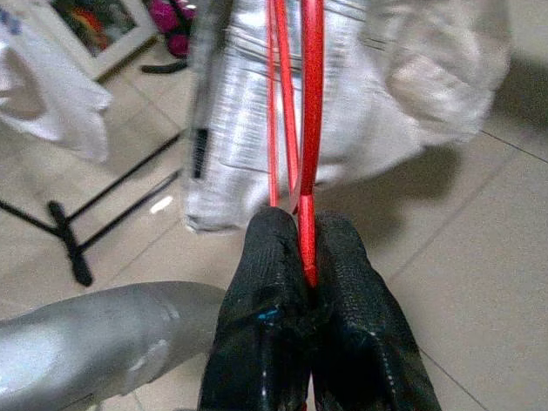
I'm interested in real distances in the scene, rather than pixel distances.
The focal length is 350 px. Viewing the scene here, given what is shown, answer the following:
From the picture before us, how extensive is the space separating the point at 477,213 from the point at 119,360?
2.732 ft

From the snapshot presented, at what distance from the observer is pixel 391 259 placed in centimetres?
83.7

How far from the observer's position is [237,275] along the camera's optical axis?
69 mm

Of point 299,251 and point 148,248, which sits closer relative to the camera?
point 299,251

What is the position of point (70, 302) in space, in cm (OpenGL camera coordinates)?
(-18.6, -8.8, -32.0)

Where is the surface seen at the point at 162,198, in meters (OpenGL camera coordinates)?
(-0.358, 0.021, -1.130)

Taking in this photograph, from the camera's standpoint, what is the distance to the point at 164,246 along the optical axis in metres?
1.03

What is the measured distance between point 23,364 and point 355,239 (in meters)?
0.29

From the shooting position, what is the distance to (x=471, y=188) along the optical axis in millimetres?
881

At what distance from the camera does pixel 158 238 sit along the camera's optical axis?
1.05m

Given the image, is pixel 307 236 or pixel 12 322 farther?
pixel 12 322

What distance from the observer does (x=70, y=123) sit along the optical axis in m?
0.83

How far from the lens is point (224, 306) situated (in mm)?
65

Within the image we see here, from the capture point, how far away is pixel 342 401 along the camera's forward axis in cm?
6.1

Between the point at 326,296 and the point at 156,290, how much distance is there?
1.180 ft

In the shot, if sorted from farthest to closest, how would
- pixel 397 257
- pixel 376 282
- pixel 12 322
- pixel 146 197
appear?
pixel 146 197 → pixel 397 257 → pixel 12 322 → pixel 376 282

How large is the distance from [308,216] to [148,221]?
3.605 ft

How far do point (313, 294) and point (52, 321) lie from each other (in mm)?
303

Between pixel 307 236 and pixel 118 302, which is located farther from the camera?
pixel 118 302

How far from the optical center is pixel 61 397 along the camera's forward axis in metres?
0.27

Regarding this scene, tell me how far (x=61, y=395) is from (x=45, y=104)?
0.71 meters

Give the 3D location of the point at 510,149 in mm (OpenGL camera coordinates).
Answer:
(608, 144, -903)

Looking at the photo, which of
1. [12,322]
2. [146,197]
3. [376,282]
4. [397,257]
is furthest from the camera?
[146,197]
